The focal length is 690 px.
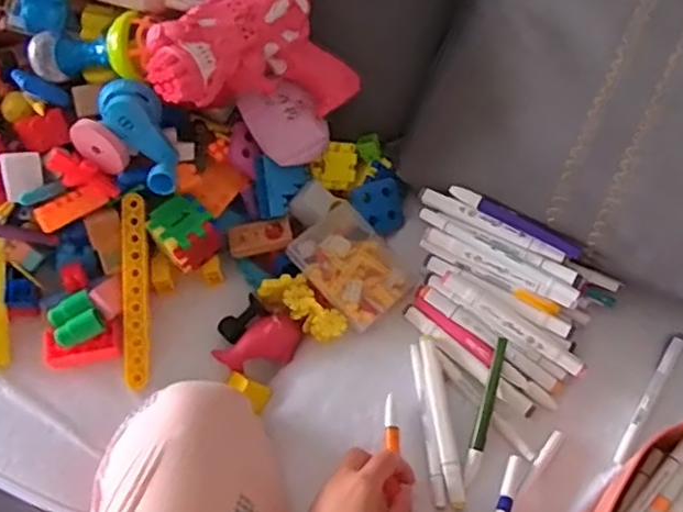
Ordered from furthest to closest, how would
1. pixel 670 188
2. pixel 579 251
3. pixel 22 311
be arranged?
pixel 22 311 → pixel 579 251 → pixel 670 188

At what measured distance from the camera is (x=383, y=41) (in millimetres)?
720

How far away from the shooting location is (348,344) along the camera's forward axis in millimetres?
644

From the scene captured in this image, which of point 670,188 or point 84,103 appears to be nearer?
point 670,188

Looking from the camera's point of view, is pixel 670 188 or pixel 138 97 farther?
pixel 138 97

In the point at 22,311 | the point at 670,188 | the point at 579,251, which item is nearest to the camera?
the point at 670,188

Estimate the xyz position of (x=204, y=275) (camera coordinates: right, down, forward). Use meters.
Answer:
(-0.133, 0.019, 0.674)

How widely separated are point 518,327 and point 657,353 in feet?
0.429

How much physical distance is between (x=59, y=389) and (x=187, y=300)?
143 millimetres

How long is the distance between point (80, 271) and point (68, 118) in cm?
14.4

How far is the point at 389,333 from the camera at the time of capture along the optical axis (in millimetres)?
645

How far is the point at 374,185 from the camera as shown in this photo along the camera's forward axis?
705 millimetres

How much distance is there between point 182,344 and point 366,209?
0.226m

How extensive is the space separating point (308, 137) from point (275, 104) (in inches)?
1.75

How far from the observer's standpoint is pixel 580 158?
579mm

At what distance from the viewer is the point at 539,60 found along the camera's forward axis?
1.946 feet

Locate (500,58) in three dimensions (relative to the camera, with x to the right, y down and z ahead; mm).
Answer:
(143, -177, 613)

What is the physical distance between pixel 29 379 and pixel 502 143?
0.489m

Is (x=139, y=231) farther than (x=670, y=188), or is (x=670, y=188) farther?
(x=139, y=231)

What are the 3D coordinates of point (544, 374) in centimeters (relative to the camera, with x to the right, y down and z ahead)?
(18.2, 10.6, 61.0)

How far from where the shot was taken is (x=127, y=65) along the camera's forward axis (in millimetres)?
616

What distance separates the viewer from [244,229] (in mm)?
672

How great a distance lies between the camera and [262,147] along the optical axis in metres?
0.655
